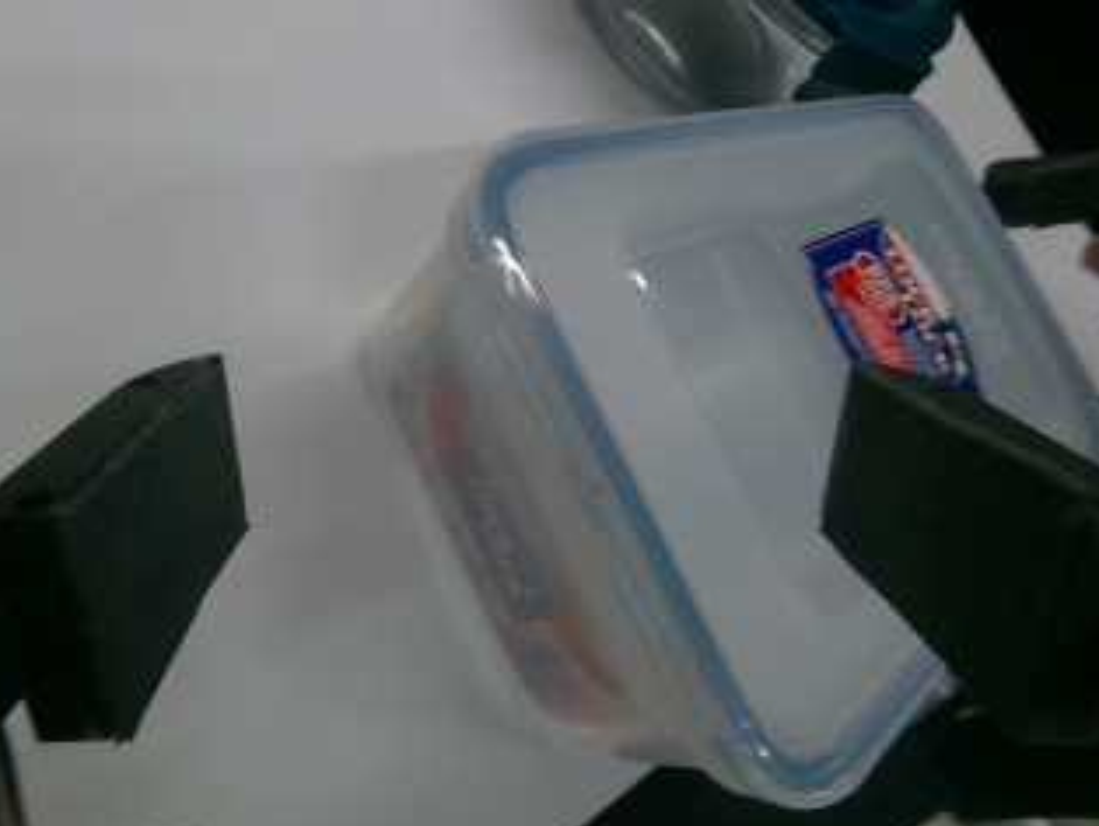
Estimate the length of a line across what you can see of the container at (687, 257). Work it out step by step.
True size ≈ 12.1 cm
Opposite edges: (573, 134), (908, 720)
Apparent size = √((908 - 573)² + (720 - 134)²) = 675 px
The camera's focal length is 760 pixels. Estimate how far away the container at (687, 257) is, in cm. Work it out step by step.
Depth = focal length · true size / apparent size = 760 · 12.1 / 675 = 13.6 cm
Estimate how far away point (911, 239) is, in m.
0.188
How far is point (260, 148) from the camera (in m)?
0.186
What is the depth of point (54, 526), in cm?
6.7
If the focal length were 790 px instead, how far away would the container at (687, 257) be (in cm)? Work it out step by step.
Depth = focal length · true size / apparent size = 790 · 12.1 / 675 = 14.2 cm
